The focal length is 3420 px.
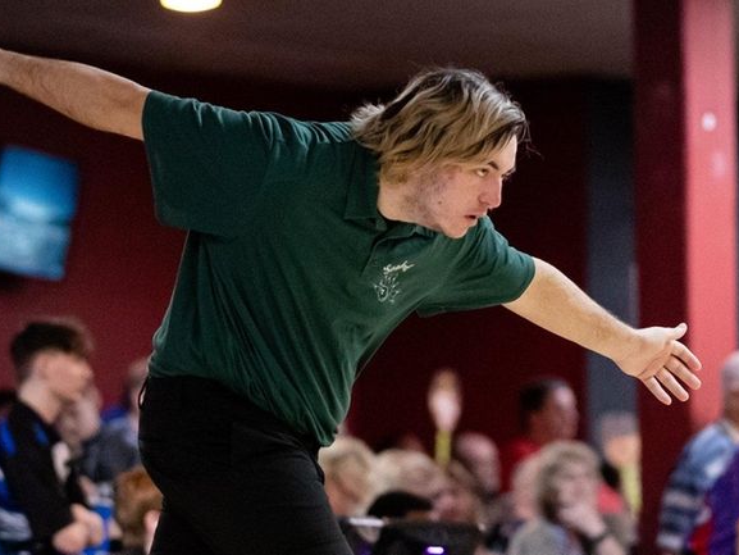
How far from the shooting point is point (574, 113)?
65.4 feet

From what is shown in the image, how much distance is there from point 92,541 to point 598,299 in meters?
9.58

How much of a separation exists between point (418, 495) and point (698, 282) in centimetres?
220

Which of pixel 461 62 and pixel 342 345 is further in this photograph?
pixel 461 62

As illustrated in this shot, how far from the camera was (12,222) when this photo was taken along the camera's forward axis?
17546 millimetres

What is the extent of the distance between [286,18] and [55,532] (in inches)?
288

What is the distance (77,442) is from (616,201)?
7.15 m

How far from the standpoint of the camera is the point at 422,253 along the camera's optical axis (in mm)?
5653

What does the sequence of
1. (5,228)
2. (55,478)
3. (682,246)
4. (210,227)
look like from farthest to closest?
1. (5,228)
2. (682,246)
3. (55,478)
4. (210,227)

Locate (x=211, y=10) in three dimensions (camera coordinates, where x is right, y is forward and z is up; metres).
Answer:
(-0.75, 16.35, 1.28)

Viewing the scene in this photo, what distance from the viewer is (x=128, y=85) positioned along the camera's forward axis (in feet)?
17.6

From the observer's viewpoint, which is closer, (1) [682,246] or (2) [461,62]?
(1) [682,246]

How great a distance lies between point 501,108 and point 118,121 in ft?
2.01

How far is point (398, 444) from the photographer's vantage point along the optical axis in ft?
58.0

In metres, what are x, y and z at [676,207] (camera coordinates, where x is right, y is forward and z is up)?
(1.15, 12.74, 0.26)

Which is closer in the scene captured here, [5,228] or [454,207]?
[454,207]

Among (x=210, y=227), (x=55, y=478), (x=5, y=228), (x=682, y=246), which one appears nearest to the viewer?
(x=210, y=227)

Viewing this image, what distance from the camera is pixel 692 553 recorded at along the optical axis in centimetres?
1171

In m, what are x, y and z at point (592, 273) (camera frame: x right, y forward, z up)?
(1.27, 19.53, 0.02)

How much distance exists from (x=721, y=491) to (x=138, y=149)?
8.49 m

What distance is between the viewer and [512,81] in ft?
66.9

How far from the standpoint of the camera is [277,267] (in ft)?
17.6

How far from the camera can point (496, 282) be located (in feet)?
19.9
